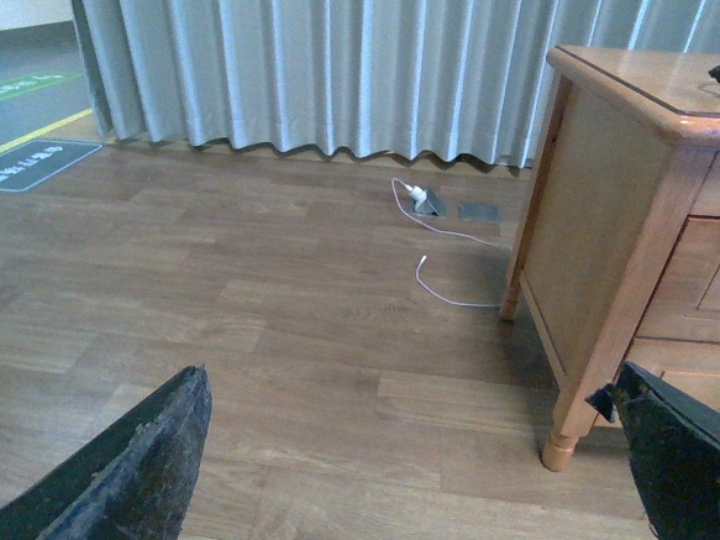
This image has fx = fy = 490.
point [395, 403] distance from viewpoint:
82.7cm.
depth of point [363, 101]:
168.4cm.
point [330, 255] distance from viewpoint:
123.1cm.
